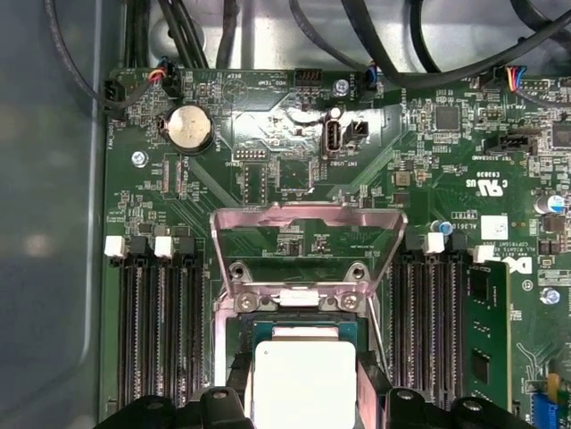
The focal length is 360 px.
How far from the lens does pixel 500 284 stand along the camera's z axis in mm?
138

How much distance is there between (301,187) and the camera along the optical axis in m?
0.17

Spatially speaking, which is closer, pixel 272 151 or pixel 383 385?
pixel 383 385

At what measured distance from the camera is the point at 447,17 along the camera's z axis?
0.19m

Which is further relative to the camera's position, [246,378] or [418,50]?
[418,50]

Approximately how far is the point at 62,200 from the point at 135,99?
0.169ft

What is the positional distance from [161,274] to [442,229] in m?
0.13

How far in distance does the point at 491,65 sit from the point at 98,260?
202mm

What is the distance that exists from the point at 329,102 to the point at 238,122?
0.04 m

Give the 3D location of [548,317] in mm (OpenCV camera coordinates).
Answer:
(127, 47, 168)

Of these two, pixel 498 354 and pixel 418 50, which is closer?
pixel 498 354

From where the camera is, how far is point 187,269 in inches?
6.31

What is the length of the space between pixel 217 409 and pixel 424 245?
4.19 inches

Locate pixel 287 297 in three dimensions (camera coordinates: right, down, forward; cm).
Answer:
(0.1, 3.5, 15.9)

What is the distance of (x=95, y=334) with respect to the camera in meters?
0.16

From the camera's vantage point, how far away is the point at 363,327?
6.46 inches

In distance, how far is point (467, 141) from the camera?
0.560 ft

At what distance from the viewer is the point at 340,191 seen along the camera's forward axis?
168mm

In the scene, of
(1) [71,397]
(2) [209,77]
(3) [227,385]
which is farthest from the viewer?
(2) [209,77]

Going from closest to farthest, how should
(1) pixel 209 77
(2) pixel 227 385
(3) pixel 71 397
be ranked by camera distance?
1. (2) pixel 227 385
2. (3) pixel 71 397
3. (1) pixel 209 77

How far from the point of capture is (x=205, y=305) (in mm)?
162

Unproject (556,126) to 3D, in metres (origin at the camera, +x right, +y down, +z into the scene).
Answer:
(0.134, -0.046, 0.172)

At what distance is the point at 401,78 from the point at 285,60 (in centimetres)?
6.3
